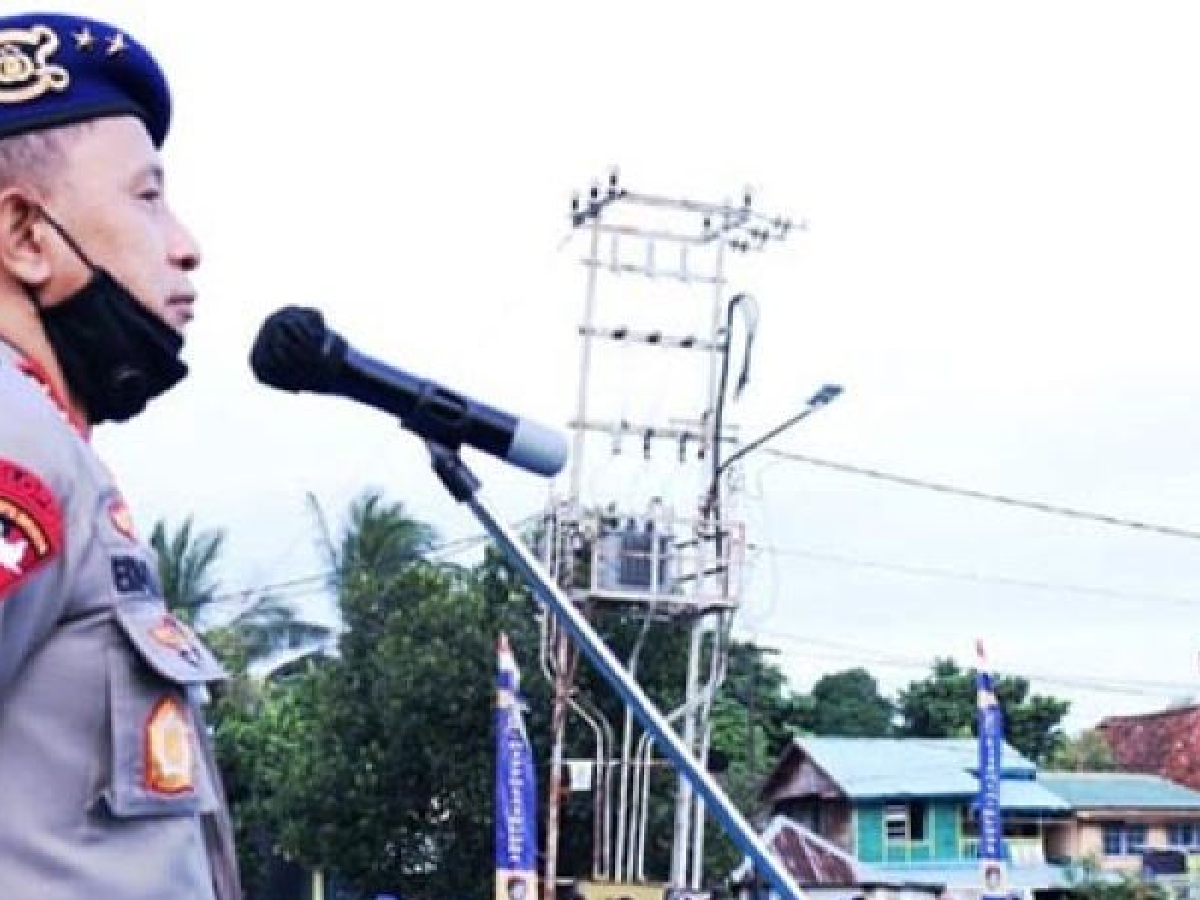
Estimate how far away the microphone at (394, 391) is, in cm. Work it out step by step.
Edge pixels: (254, 338), (568, 446)
Real size parallel to the image plane: about 38.3 cm
Size in pixels = sqrt((568 - 254)^2 + (446 - 338)^2) = 332 px
Focal length: about 2250 px
Depth = focal length * real size / size in pixels = 2250 * 38.3 / 332 = 259.6 cm
